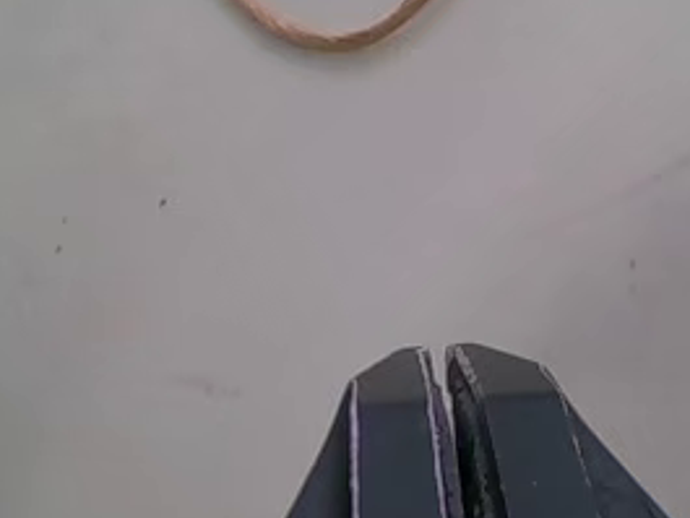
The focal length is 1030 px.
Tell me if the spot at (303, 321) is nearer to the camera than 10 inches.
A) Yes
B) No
A)
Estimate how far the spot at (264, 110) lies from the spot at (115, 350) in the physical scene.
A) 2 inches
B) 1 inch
A)
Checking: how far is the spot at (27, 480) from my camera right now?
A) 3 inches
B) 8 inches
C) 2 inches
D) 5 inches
B)
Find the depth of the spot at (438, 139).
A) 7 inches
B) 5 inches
A)
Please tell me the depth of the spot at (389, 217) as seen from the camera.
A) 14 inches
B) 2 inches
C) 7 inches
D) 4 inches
C)
